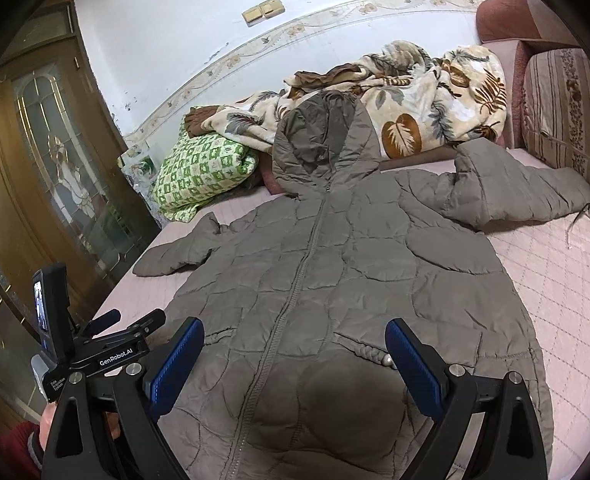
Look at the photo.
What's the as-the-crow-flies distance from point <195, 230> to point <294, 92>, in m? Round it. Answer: 0.59 m.
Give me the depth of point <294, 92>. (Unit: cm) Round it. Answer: 73 cm.
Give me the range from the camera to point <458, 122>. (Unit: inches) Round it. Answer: 17 in.
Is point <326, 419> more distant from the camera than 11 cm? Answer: Yes.
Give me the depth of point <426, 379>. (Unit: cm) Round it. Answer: 6 cm.
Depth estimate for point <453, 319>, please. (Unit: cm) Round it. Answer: 17 cm.
